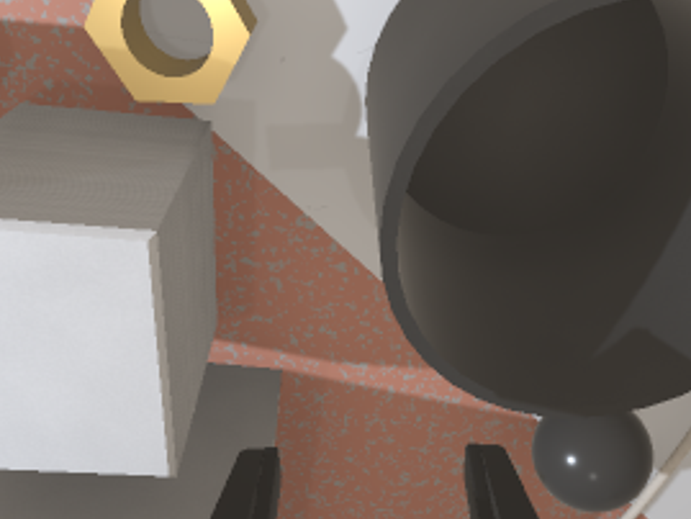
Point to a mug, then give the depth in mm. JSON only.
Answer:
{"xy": [610, 170], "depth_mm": 188}

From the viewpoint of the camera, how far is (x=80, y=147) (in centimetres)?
16.0

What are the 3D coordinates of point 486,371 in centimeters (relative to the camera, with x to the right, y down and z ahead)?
(2.9, 2.3, 13.5)

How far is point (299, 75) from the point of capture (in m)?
0.180

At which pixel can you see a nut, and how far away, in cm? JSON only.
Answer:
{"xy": [132, 37], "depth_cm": 16.5}

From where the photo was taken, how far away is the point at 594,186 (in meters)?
0.191

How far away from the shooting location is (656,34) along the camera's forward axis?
0.171 m

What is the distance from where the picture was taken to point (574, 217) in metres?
0.195

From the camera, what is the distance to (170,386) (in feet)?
0.485

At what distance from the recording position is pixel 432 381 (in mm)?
232

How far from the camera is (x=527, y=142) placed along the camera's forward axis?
0.605 ft

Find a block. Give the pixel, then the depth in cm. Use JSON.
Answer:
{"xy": [65, 286], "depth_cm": 13.2}

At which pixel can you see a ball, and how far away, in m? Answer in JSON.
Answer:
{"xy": [592, 461], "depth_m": 0.202}
